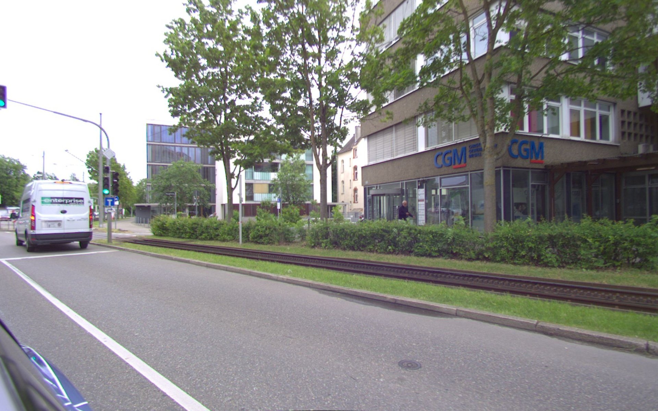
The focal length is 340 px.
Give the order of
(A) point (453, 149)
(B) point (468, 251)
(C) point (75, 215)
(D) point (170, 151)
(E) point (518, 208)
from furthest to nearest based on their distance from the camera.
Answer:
(D) point (170, 151) > (A) point (453, 149) > (E) point (518, 208) > (C) point (75, 215) > (B) point (468, 251)

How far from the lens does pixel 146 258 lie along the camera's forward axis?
11.7 meters

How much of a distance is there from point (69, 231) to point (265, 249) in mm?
7465

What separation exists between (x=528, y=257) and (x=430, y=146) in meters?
10.2

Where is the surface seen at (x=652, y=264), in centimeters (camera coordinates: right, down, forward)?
(691, 123, 718)

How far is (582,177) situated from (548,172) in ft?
17.8

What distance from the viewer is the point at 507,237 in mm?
8800

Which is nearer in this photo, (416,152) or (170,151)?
(416,152)

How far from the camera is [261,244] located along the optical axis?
1512cm

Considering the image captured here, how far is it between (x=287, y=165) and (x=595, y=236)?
108 ft

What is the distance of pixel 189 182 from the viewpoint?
3911 cm

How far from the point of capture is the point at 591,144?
15.5 metres

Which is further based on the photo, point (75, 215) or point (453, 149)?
point (453, 149)

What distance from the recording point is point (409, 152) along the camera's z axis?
748 inches

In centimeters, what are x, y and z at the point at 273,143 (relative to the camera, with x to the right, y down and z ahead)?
(-230, -270, 1571)

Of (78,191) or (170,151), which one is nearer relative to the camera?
(78,191)

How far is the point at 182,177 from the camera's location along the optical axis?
37991 mm

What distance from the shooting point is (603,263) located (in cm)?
753

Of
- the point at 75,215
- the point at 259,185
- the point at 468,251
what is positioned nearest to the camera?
the point at 468,251

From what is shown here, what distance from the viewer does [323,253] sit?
39.3 feet

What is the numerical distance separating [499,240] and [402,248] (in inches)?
110

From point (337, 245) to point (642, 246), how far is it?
27.4 feet

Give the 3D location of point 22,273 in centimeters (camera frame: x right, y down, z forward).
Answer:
(-768, 172, 871)
